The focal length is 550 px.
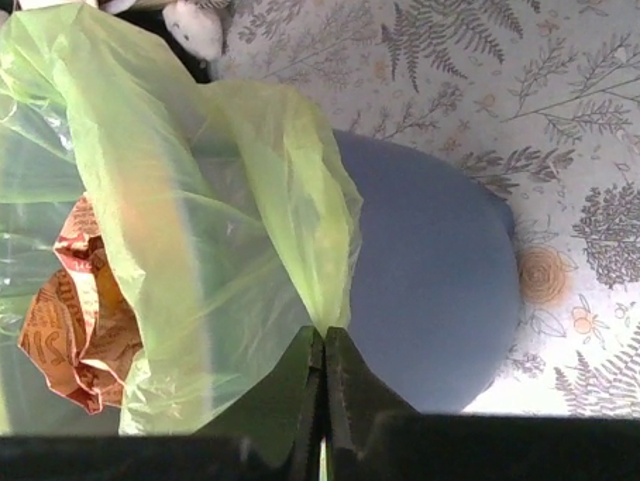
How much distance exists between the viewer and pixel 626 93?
326 mm

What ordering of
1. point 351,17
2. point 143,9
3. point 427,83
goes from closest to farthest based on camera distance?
1. point 427,83
2. point 351,17
3. point 143,9

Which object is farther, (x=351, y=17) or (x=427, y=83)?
(x=351, y=17)

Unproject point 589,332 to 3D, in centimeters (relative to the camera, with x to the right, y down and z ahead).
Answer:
(17.2, 5.9, 34.4)

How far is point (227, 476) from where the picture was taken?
3.4cm

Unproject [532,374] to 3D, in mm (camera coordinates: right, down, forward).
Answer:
(148, 94, 377)

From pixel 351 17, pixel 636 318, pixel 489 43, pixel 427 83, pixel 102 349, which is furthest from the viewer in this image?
pixel 351 17

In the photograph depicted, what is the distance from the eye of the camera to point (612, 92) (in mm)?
331

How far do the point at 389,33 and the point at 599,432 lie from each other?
18.00 inches

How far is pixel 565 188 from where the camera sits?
1.158 feet

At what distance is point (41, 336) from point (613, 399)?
32.8cm

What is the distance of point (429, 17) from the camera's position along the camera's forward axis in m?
0.42

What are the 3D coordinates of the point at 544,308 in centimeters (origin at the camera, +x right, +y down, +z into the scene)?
(15.1, 4.6, 36.5)

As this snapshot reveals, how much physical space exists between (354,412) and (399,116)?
0.39 metres

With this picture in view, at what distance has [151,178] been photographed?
155 mm

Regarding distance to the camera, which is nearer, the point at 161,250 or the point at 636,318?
the point at 161,250

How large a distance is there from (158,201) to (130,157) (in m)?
0.02

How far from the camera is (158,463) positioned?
0.03 meters

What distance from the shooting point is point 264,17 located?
0.57 meters

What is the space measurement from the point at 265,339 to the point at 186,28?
1.732ft

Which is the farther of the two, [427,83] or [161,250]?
[427,83]

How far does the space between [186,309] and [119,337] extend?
8.4 cm

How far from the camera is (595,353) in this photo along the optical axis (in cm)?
34.2
